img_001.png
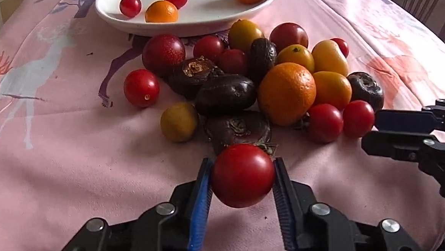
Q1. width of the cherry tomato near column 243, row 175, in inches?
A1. ~1.2 inches

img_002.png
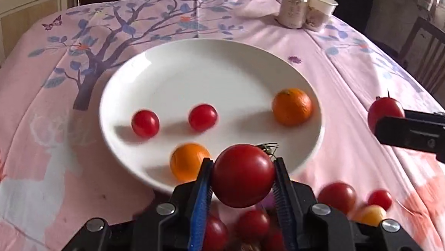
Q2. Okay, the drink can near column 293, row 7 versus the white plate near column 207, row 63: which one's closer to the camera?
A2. the white plate

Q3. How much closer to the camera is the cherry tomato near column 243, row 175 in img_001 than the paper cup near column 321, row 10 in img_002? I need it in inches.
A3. 15.9 inches

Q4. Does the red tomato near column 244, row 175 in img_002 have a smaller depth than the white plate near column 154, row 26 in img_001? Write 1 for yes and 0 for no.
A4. 1

